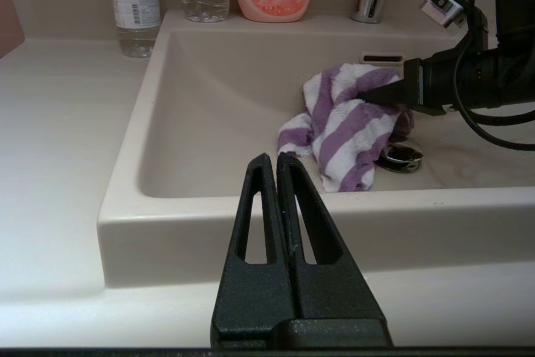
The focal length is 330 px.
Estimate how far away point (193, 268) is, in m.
0.183
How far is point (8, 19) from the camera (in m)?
0.488
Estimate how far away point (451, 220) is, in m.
0.182
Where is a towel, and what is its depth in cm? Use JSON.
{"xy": [343, 128], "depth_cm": 36.7}
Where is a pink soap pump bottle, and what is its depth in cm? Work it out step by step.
Pixel: (267, 7)
Endpoints: (240, 7), (306, 7)
Size in the image = 306 − 240 = 66 px
Real size ≈ 9.3 cm
Distance = focal length × real size / size in the image = 330 × 9.3 / 66 = 46.5 cm
